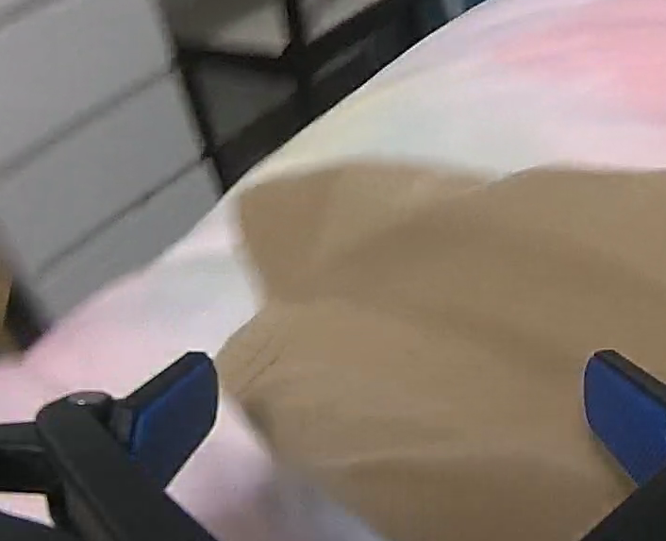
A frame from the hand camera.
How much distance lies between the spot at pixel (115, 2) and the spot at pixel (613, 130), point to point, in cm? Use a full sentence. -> distance from the spot at pixel (115, 2) to the spot at pixel (613, 130) is roughly 80.9 cm
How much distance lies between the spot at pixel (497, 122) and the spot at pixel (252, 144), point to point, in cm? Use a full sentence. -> distance from the spot at pixel (497, 122) to the spot at pixel (252, 144) is roughly 134.4 cm
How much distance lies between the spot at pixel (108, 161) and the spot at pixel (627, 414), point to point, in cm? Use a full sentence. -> distance from the spot at pixel (108, 161) to the spot at pixel (627, 414) is roughly 96.3 cm
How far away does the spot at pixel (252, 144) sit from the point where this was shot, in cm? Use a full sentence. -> Relative to the camera, the spot at pixel (252, 144) sits at a depth of 159.9 cm.
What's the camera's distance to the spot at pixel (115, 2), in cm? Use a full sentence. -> In camera coordinates, the spot at pixel (115, 2) has a depth of 89.0 cm.
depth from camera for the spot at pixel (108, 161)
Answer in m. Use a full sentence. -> The spot at pixel (108, 161) appears at a camera distance of 0.977 m.
